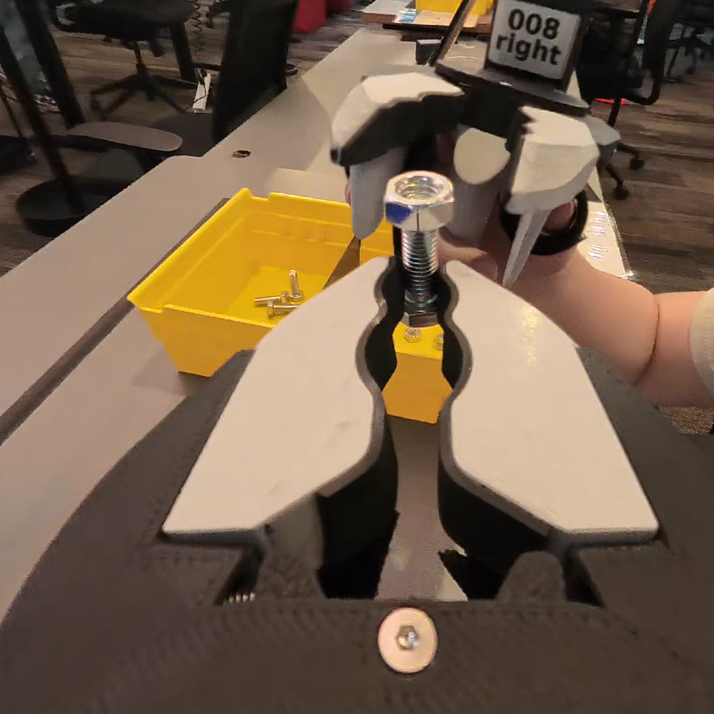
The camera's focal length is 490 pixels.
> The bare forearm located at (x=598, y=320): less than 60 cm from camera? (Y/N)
Y
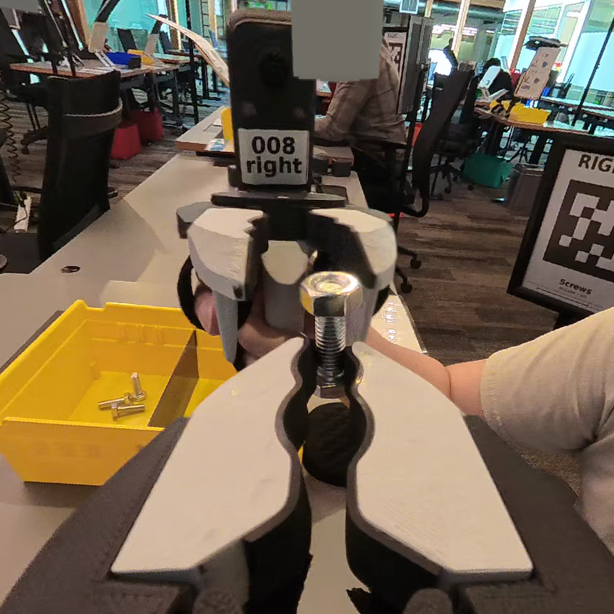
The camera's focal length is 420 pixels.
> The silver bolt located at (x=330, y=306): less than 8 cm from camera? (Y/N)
N
